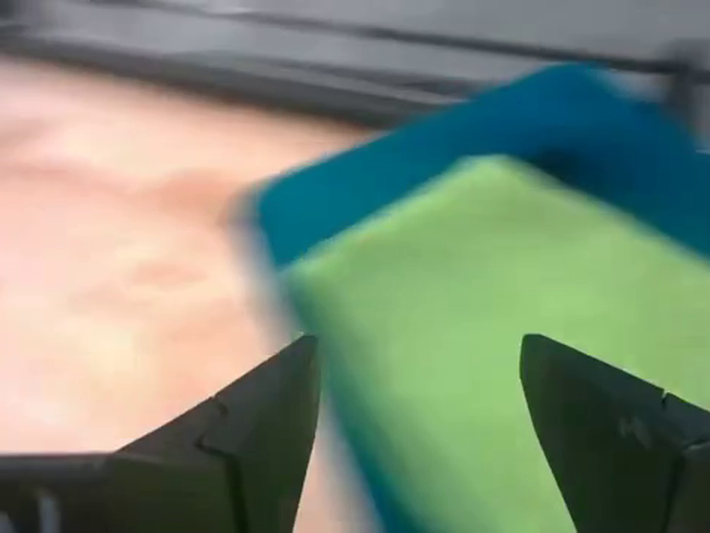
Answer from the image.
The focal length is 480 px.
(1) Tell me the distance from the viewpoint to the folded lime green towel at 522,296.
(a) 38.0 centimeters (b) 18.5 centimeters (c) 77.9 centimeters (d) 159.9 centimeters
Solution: b
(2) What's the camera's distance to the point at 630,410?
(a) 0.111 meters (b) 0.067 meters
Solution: b
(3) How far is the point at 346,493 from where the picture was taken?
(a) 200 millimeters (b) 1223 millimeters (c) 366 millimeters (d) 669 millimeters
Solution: a
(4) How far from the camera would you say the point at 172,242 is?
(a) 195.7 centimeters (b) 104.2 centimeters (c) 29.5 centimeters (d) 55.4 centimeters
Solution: c
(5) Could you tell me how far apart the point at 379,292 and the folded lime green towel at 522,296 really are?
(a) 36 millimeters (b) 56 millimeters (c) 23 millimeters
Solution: b
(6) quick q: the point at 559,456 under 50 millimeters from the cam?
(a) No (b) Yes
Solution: a
